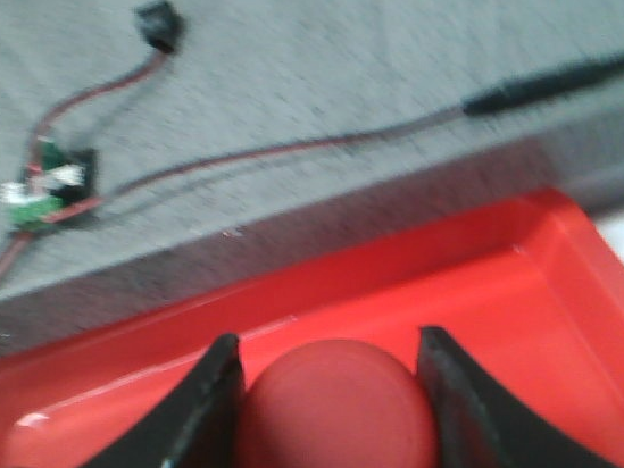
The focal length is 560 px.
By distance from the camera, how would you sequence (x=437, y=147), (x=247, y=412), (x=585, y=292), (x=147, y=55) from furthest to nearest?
1. (x=147, y=55)
2. (x=585, y=292)
3. (x=437, y=147)
4. (x=247, y=412)

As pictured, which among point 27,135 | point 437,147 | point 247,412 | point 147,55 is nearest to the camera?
point 247,412

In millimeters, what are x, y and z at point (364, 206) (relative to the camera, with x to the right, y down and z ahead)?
(22, -12, 232)

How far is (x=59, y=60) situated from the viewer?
35.0 cm

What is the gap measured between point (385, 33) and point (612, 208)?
148mm

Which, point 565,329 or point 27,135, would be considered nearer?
point 565,329

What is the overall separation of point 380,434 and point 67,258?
18.0 centimetres

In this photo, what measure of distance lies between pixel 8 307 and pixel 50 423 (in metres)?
0.09

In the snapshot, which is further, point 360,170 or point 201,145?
point 201,145

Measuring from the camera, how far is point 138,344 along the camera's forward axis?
285 mm

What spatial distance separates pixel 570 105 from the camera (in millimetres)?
222

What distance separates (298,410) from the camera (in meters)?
0.10

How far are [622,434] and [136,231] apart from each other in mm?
216

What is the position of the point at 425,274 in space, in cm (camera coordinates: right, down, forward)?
(6.0, 2.1, 29.2)

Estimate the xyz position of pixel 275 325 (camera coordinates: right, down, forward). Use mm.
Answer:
(-19, 48, 295)

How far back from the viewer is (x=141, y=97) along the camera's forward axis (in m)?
0.30

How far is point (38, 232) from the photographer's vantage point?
0.808 ft

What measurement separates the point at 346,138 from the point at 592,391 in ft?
0.50

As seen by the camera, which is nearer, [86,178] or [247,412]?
[247,412]

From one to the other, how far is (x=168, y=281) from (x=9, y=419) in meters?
0.13

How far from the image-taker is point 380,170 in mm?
225

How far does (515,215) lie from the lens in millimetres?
272

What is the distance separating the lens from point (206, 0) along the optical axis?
0.36 metres
